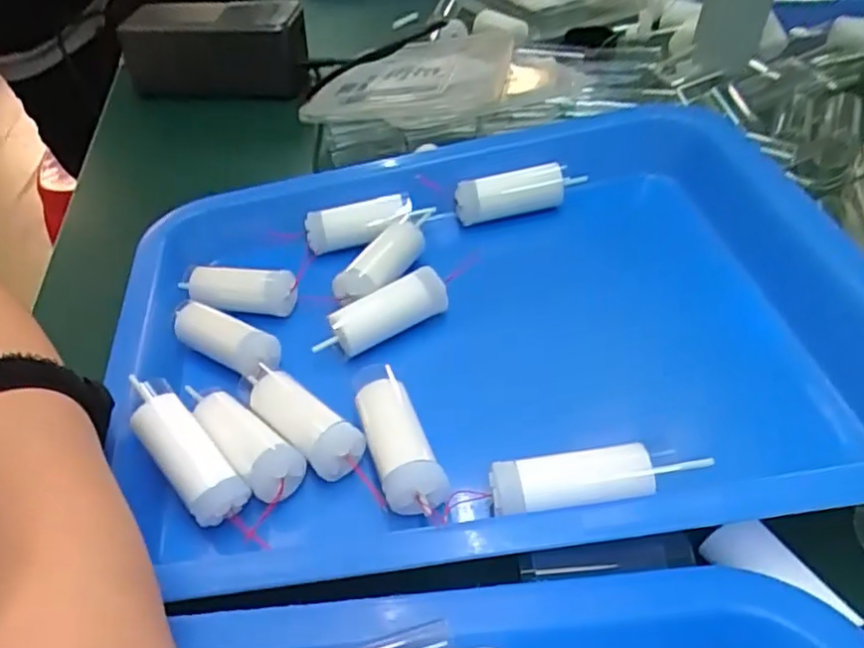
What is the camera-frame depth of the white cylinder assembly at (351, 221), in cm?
31.9
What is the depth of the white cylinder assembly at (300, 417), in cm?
24.3
